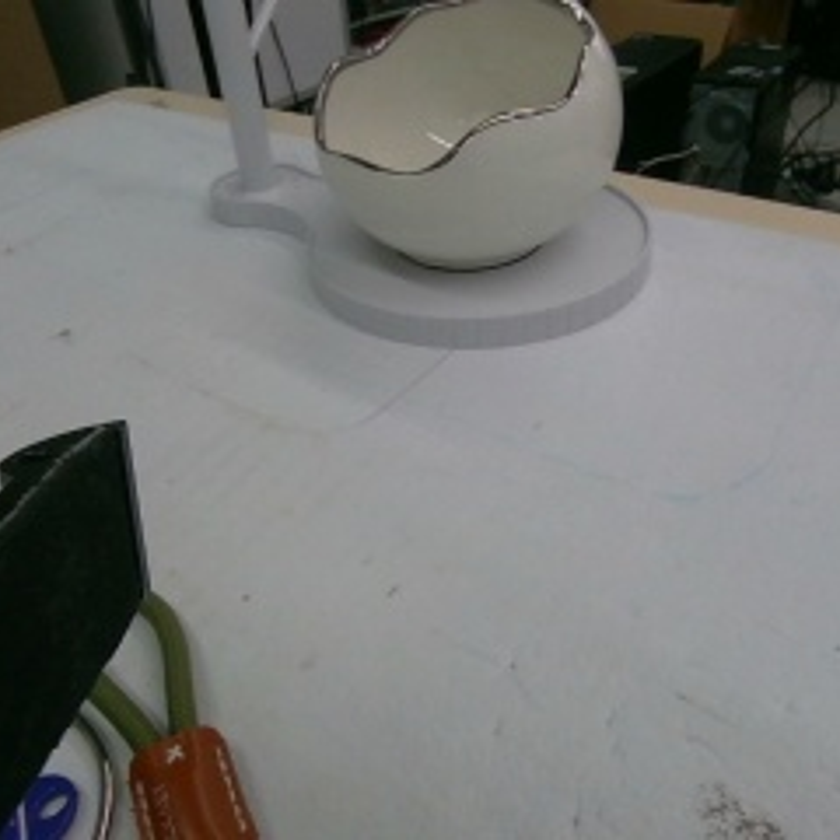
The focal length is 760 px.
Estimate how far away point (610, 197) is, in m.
0.392
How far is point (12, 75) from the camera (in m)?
1.769
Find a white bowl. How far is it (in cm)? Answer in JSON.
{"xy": [474, 180], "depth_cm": 28.9}
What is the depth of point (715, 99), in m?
1.542
